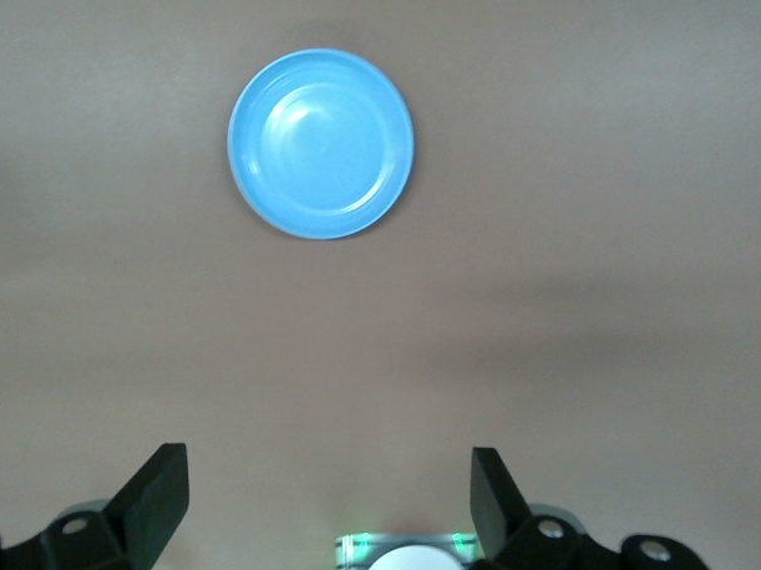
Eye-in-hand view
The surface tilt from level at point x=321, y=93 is 2°.
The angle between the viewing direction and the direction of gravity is 13°.
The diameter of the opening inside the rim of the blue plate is 182 millimetres.
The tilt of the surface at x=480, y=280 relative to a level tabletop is 0°.
